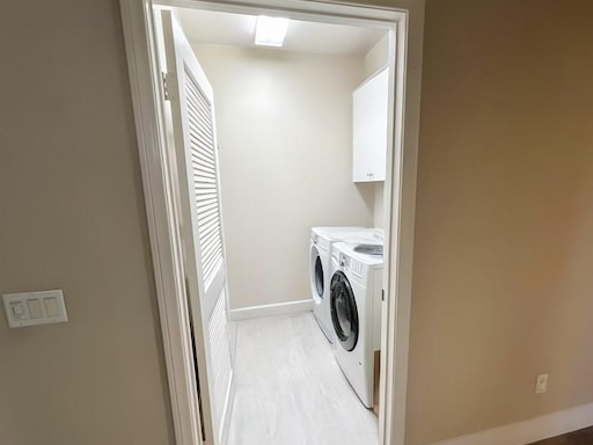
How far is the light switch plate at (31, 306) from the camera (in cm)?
96.1
